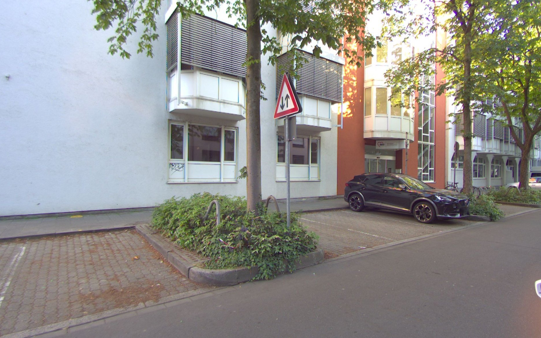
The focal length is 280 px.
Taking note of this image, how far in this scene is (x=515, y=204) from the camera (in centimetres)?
1383

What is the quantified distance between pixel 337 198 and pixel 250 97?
33.5 feet

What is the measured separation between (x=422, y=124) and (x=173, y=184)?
22.1 meters

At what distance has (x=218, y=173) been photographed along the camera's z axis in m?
11.1

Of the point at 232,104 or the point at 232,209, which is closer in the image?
the point at 232,209

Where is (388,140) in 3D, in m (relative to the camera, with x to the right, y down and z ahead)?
(7.14, -1.63, 17.02)

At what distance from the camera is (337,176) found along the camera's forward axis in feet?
50.5

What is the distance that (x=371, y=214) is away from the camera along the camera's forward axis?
9.98 m

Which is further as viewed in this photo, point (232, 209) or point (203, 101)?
point (203, 101)

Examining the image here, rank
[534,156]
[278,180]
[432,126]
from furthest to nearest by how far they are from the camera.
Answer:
[534,156], [432,126], [278,180]

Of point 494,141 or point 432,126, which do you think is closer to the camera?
point 432,126

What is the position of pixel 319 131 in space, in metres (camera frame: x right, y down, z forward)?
(2.46, -1.84, 14.19)

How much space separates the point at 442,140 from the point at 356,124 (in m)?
11.1

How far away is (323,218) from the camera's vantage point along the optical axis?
29.5 ft

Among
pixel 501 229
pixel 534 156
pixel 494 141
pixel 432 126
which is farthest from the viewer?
pixel 534 156

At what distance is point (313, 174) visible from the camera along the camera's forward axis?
554 inches

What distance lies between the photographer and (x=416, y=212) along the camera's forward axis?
9.33 meters

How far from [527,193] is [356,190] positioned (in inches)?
415

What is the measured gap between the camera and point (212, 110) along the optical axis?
32.0ft

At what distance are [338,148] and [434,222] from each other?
7358 millimetres

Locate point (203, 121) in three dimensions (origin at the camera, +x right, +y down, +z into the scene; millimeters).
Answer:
(-2476, -1710, 10570)

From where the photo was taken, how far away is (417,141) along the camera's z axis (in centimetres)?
2448

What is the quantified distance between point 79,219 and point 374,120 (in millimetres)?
14487
